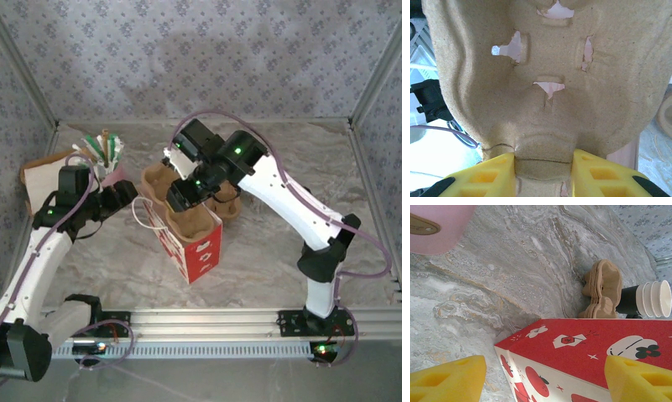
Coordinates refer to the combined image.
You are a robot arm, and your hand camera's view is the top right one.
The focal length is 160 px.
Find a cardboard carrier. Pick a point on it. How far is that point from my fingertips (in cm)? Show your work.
Where the fingertips would meet: at (543, 159), depth ≈ 9.3 cm
Cardboard carrier: at (545, 82), depth ≈ 10.9 cm
Forward = object depth - fingertip depth = 10.9 - 9.3 = 1.6 cm
Right of the fingertips ≈ 0.1 cm
Down from the fingertips ≈ -4.7 cm
Total distance = √(forward² + right² + down²) = √(1.6² + 0.1² + (-4.7)²) = 5.0 cm
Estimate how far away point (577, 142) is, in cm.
9.0
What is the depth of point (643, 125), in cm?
8.2
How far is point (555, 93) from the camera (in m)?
0.10
